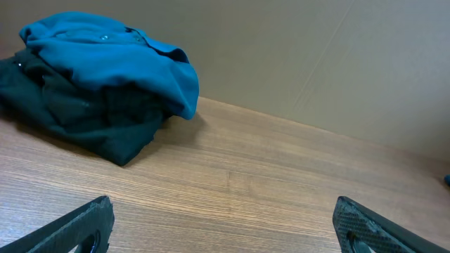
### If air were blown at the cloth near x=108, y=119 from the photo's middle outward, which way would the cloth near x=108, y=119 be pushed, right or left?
Left.

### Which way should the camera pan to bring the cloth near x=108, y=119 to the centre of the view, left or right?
Left.

